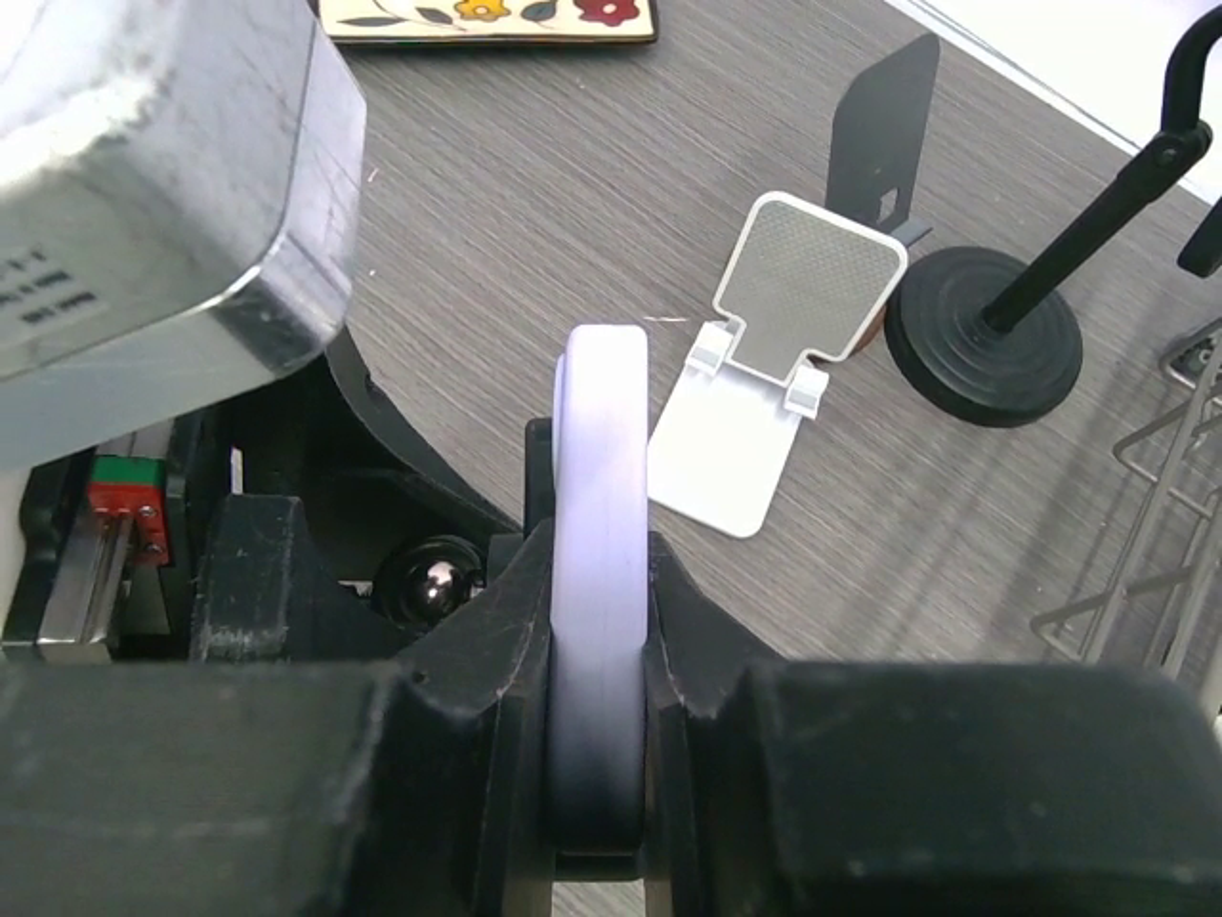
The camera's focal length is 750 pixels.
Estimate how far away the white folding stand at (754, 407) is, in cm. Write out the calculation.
Physical size ≈ 14.9 cm
Opposite edges: (704, 522), (838, 217)
Size in pixels = sqrt((838 - 704)^2 + (522 - 217)^2) = 333 px
Depth = focal length * physical size / size in pixels = 750 * 14.9 / 333 = 33.6 cm
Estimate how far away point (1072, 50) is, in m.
0.522
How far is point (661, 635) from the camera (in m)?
0.090
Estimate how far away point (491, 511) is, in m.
0.184
